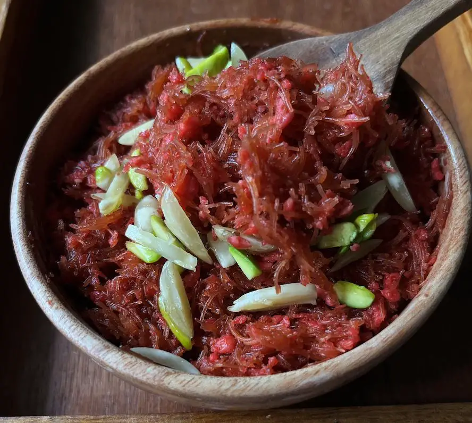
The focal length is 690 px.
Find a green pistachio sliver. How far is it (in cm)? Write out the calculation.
Location: (176, 305)
Edge pixels: (165, 262), (186, 348)
Apparent size = sqrt((186 - 165)^2 + (348 - 262)^2) = 89 px
Physical size ≈ 2.2 cm
Depth = focal length * physical size / apparent size = 690 * 2.2 / 89 = 17.1 cm
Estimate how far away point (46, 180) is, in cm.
19.4
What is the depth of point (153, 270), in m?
0.177
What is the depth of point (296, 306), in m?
0.170
